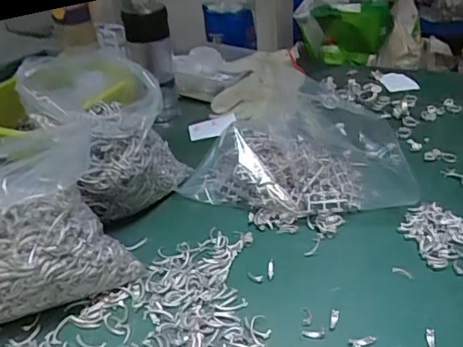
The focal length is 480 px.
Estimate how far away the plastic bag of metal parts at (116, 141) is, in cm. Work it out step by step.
Edges: (34, 56), (139, 212)
Physical size ~ 21.0 cm
Apparent size = sqrt((139 - 34)**2 + (212 - 56)**2) = 188 px
Depth = focal length * physical size / apparent size = 480 * 21.0 / 188 = 53.6 cm
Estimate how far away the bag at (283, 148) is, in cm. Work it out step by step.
Edges: (176, 191), (411, 168)
Physical size ~ 33.2 cm
Apparent size = sqrt((411 - 176)**2 + (191 - 168)**2) = 236 px
Depth = focal length * physical size / apparent size = 480 * 33.2 / 236 = 67.5 cm
